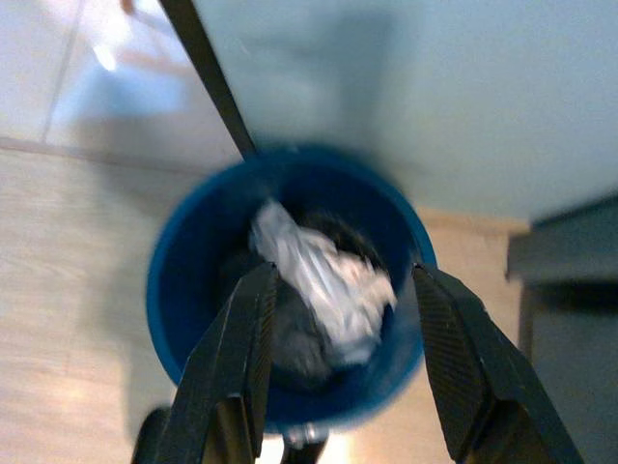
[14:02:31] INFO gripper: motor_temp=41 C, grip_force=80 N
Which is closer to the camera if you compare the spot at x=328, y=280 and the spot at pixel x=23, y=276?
Should be the spot at x=328, y=280.
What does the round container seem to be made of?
It seems to be made of plastic.
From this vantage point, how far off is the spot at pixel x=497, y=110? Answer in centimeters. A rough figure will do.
The camera is 30 cm from the spot at pixel x=497, y=110.
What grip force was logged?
The logged grip force was 80 N.
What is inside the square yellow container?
The container is actually round and blue, and it holds crumpled whitish and dark material.
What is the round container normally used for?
Holding trash
